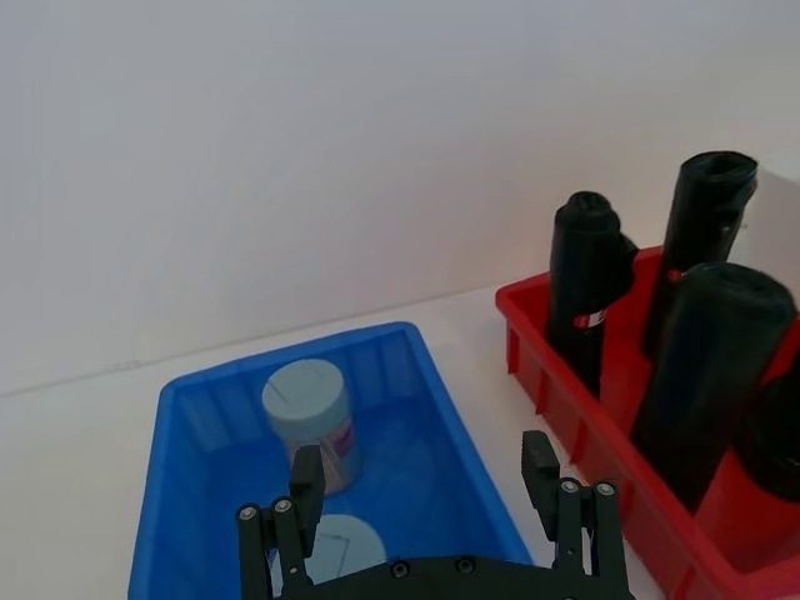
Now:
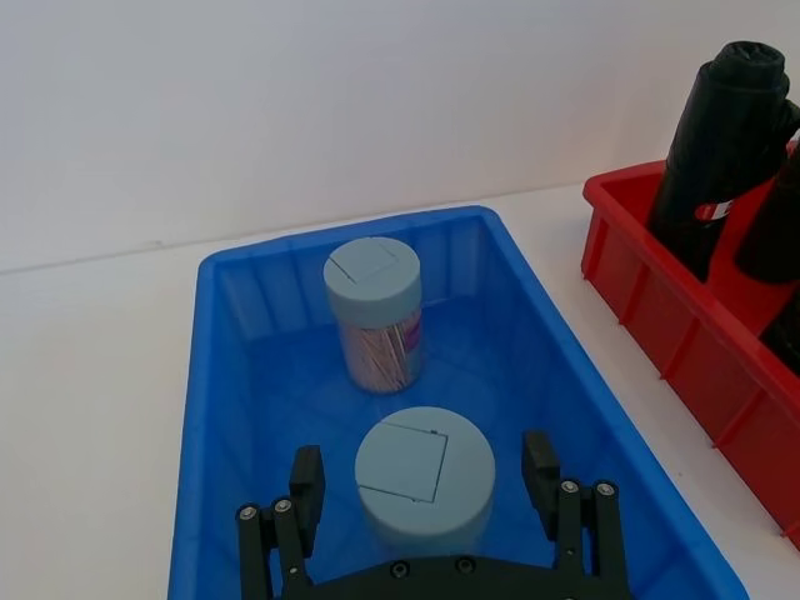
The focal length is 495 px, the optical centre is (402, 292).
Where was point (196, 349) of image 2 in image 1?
[153, 471]
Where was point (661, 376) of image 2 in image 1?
[571, 462]
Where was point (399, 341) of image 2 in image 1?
[331, 450]
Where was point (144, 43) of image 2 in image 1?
[117, 202]
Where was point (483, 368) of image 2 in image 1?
[414, 464]
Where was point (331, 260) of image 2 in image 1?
[270, 384]
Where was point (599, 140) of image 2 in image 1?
[520, 246]
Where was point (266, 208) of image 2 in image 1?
[228, 324]
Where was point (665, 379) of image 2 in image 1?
[574, 464]
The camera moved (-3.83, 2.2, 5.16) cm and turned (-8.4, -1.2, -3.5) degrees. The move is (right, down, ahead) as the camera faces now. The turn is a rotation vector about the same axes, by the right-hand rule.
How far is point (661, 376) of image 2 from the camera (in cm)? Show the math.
Match in image 1: (571, 462)
Lens distortion: small
Corrected for the turn = (571, 462) rotated by (8.4, 1.2, 3.5) degrees = (568, 395)
Shift in x = 568 - 661 = -93 px
Pixels from centre = 568 - 402 = 166 px
Depth = (focal length * move right - pixels from centre * move ahead) / shift = (495 * (-3.83) - 166 * 5.16) / (-93) = (-1895.85 - 856.56) / (-93) = -2752.41 / (-93) = 29.6 cm
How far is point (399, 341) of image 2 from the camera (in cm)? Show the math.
Match in image 1: (331, 450)
Lens distortion: small
Corrected for the turn = (331, 450) rotated by (8.4, 1.2, 3.5) degrees = (337, 369)
Shift in x = 337 - 399 = -62 px
Pixels from centre = 337 - 402 = -65 px
Depth = (focal length * move right - pixels from centre * move ahead) / shift = (495 * (-3.83) - (-65) * 5.16) / (-62) = (-1895.85 - (-335.4)) / (-62) = -1560.45 / (-62) = 25.2 cm
